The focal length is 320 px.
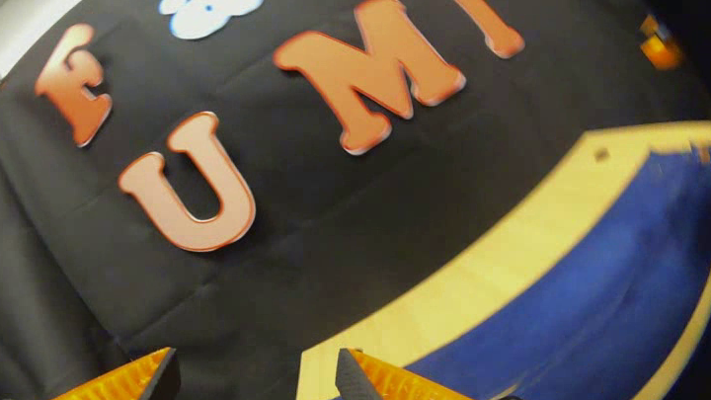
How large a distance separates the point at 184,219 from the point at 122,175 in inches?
7.13

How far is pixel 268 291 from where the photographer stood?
0.58m

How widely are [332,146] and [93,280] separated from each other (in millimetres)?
629

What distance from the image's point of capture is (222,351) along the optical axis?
0.56m

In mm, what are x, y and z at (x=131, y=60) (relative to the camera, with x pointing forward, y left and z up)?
(514, 466, 377)

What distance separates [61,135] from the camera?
0.49 metres

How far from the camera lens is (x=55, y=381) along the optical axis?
0.30 meters

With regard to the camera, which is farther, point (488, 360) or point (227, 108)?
point (227, 108)

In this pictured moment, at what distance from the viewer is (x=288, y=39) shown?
1.851 feet

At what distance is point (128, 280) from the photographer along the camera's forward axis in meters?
0.53

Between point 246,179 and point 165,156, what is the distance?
0.592 ft

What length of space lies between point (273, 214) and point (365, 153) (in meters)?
0.22

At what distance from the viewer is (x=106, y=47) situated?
49.9 cm

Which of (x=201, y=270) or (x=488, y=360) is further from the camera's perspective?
(x=201, y=270)

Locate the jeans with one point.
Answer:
[572, 320]

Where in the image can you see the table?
(463, 290)

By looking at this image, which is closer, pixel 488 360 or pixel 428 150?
pixel 488 360

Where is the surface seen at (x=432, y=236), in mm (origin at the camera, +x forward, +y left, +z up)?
(632, -160, -80)

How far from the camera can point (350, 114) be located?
1.928ft
